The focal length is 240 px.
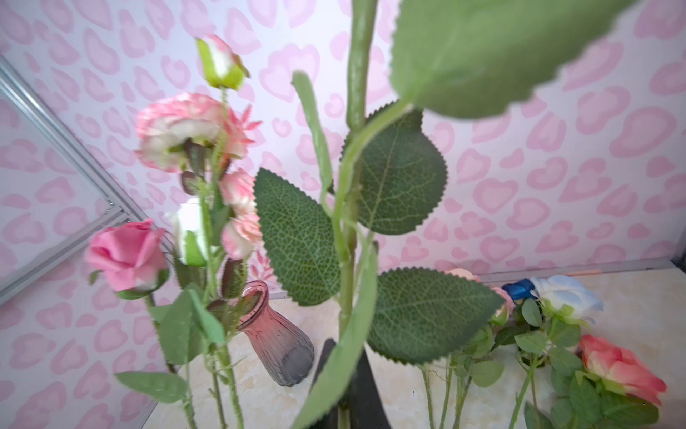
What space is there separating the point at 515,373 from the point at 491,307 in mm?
462

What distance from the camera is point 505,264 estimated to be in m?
0.539

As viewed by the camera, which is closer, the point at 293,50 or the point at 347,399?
the point at 347,399

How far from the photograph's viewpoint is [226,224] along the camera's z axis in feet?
0.559

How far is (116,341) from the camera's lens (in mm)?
626

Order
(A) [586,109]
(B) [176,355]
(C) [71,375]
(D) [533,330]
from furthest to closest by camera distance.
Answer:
1. (C) [71,375]
2. (D) [533,330]
3. (A) [586,109]
4. (B) [176,355]

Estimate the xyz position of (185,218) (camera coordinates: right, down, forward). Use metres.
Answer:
(-0.138, 0.003, 0.213)

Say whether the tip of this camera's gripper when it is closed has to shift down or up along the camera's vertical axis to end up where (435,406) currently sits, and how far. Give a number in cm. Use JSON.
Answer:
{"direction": "down", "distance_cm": 25.0}

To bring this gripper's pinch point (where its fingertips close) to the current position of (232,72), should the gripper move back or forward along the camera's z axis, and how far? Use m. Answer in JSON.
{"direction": "forward", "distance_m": 0.073}

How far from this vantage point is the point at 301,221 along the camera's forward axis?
87mm

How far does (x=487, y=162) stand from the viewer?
1.410 feet

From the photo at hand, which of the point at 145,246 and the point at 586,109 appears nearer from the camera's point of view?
the point at 145,246

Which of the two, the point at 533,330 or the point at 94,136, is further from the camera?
the point at 94,136

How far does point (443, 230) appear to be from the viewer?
528 millimetres

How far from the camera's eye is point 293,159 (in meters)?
0.513

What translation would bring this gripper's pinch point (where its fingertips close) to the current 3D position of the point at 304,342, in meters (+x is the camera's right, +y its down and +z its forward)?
(-0.079, 0.215, 0.442)

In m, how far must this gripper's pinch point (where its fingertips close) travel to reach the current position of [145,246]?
0.189

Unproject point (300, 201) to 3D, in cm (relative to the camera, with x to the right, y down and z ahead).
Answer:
(-1.5, -0.5, 8.9)

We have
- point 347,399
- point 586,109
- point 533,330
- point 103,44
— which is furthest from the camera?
point 103,44

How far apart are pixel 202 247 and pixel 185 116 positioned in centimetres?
10.0

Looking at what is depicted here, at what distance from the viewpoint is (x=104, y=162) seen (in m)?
0.621

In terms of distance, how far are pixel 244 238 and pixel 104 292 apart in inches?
28.59

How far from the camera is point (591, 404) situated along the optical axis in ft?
1.071

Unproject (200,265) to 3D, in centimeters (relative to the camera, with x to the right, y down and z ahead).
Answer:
(-12.5, 4.2, 21.4)

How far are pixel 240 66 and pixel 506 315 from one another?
0.505 m

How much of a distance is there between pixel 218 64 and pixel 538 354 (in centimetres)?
52.7
